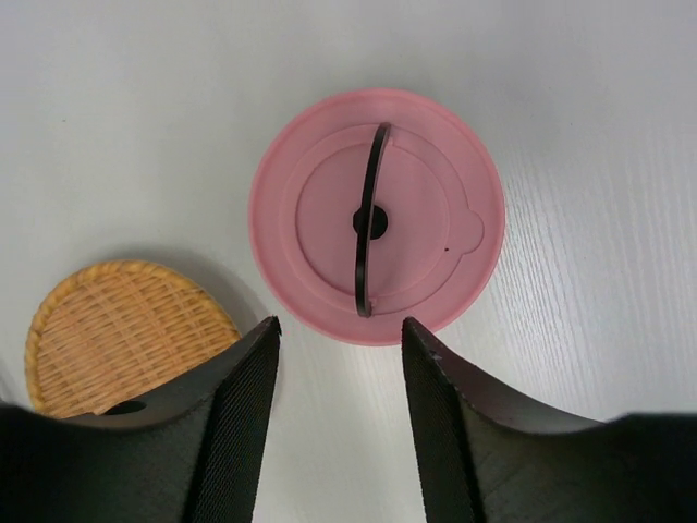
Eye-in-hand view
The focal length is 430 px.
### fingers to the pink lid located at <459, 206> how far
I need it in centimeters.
9.4 centimeters.

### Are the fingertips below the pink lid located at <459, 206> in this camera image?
Yes.

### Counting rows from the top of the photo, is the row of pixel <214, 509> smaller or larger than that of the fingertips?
Larger.

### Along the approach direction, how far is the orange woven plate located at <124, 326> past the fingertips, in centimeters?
8.0 centimeters.

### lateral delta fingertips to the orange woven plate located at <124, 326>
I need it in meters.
0.154 meters left.

